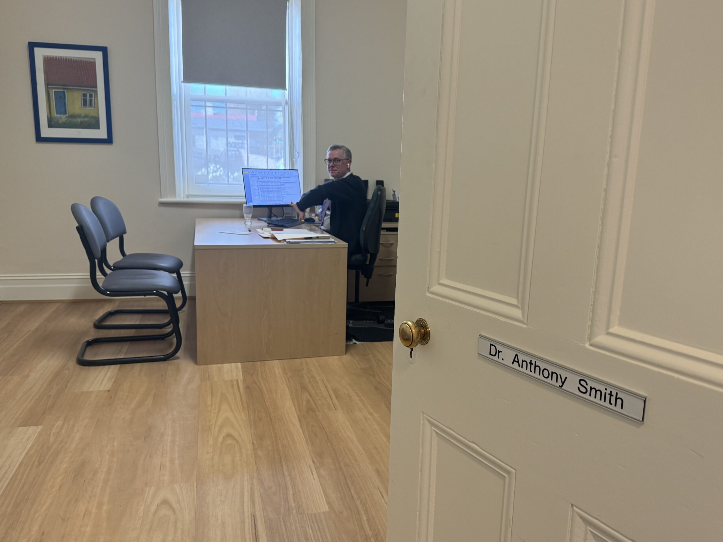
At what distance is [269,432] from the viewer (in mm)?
2119

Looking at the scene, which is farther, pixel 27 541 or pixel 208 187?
pixel 208 187

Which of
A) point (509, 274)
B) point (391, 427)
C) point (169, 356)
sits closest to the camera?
point (509, 274)

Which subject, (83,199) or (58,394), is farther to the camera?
(83,199)

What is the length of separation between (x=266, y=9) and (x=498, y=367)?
13.3 ft

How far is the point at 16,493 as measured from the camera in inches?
65.5

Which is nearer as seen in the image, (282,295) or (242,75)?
(282,295)

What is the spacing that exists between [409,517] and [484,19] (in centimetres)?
87

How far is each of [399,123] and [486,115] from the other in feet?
12.7

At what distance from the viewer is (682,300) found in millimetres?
513

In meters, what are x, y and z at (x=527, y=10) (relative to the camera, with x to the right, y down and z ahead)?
(0.21, -0.33, 0.65)

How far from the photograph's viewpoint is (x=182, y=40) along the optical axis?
393cm

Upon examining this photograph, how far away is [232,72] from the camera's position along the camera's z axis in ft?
13.3

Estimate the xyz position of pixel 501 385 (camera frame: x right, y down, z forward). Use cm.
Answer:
(20, 17, 74)

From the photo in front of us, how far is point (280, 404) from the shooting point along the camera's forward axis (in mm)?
2385

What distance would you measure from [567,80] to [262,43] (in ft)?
13.0

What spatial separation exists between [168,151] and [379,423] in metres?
2.91

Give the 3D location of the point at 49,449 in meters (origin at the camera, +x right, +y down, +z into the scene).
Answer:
(-1.18, 0.68, 1.93)

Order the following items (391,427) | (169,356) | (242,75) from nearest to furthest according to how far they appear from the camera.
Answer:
1. (391,427)
2. (169,356)
3. (242,75)

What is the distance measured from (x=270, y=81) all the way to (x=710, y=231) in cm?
411

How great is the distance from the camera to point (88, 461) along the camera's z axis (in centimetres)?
187

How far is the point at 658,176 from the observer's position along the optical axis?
527 mm

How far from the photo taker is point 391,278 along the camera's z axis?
4.19 m
